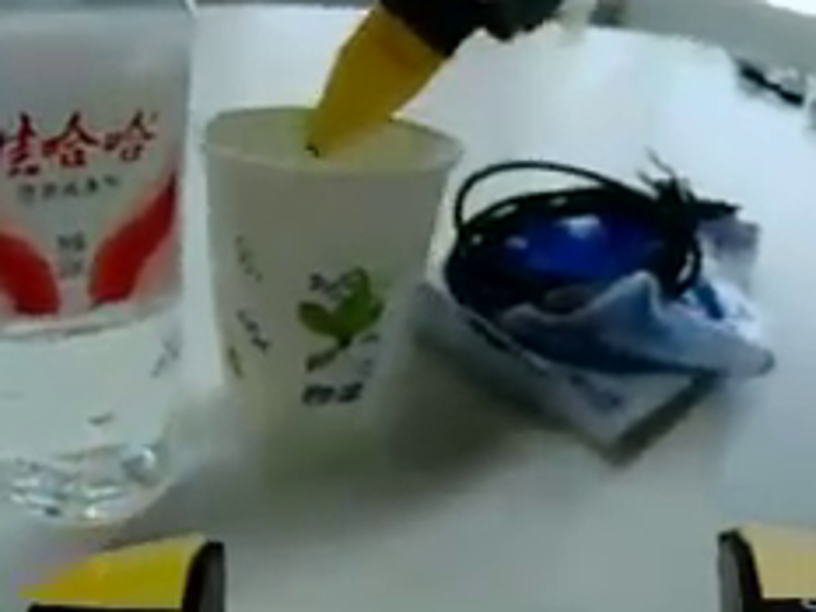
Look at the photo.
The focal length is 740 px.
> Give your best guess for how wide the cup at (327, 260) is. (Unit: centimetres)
roughly 5.4 cm
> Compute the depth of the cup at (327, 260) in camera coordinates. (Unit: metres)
0.178 m or so.
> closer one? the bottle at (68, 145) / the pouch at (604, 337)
The bottle, by the look of it.
